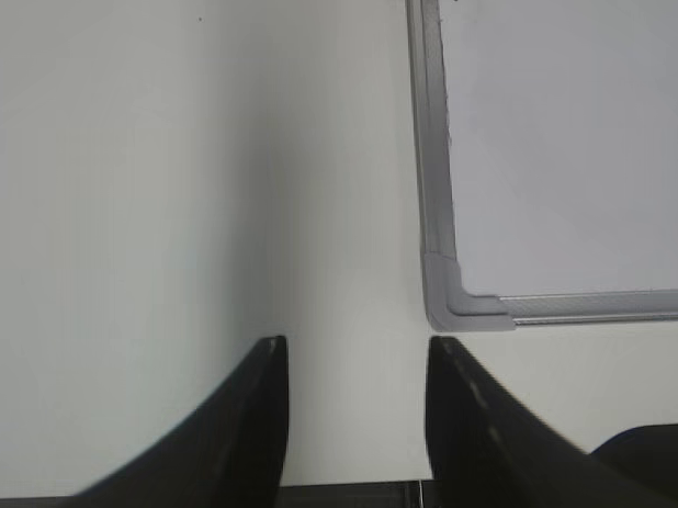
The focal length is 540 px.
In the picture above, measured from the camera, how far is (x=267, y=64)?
33.1 centimetres

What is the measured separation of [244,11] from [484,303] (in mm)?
231

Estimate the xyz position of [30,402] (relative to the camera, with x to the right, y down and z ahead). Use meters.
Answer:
(-0.184, 0.088, 0.328)

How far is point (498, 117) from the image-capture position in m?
0.316

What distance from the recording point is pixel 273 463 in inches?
4.22

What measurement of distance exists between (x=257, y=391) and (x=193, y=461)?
21 mm

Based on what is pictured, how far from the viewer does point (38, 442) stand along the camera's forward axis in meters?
0.326

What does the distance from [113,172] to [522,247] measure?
250mm

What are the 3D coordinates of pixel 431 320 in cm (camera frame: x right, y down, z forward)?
(5.3, 3.8, 31.2)

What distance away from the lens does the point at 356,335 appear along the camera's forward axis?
318 millimetres

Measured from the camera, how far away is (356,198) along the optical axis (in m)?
0.322

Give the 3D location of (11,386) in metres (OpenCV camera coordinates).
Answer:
(-0.196, 0.079, 0.329)

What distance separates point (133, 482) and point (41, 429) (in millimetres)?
308

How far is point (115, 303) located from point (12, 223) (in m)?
0.083

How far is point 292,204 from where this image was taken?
32.5 centimetres

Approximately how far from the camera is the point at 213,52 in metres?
0.334

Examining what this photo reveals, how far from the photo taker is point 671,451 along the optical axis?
0.998 ft

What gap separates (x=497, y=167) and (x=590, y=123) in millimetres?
58
